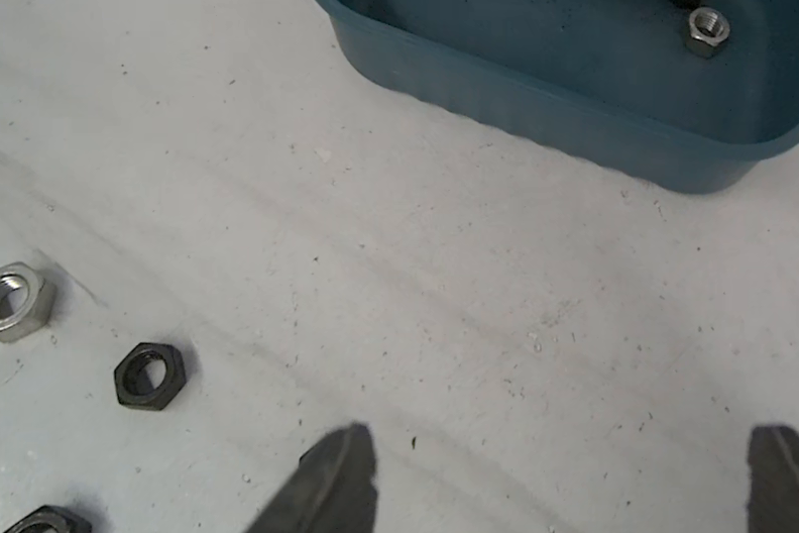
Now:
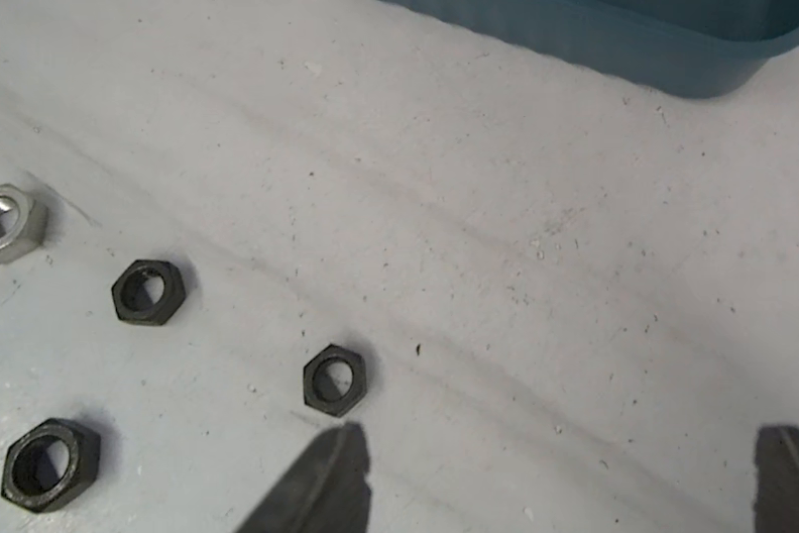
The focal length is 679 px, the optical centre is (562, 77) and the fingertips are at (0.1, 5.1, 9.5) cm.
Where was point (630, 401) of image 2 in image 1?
[623, 502]
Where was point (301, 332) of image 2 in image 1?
[298, 421]
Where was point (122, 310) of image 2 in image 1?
[123, 393]
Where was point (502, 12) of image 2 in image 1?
[507, 106]
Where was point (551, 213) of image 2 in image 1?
[548, 305]
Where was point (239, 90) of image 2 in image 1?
[250, 173]
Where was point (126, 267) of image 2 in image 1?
[130, 349]
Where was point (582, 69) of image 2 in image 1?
[582, 161]
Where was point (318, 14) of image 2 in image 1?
[329, 101]
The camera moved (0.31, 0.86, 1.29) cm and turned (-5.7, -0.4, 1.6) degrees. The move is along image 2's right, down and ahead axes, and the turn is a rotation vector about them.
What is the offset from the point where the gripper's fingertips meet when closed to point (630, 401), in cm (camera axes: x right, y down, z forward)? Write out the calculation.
Same point in image 1: (623, 502)
Lens distortion: small, but non-square pixels can throw off triangulation
Depth by eye ≈ 26.0 cm
Right of the camera ≈ 2.6 cm
Down from the camera ≈ 11.6 cm
Offset = (right, down, depth) - fingertips = (2.6, 11.6, 26.0) - (0.1, 5.1, 9.5) = (2.5, 6.5, 16.5) cm
Would the fingertips close on that exact spot? no
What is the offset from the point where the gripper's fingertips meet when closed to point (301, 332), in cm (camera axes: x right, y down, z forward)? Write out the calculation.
Same point in image 1: (298, 421)
Lens distortion: small, but non-square pixels can throw off triangulation
Depth by eye ≈ 25.6 cm
Right of the camera ≈ -9.8 cm
Down from the camera ≈ 9.0 cm
Offset = (right, down, depth) - fingertips = (-9.8, 9.0, 25.6) - (0.1, 5.1, 9.5) = (-9.9, 3.9, 16.1) cm
Would the fingertips close on that exact spot? no
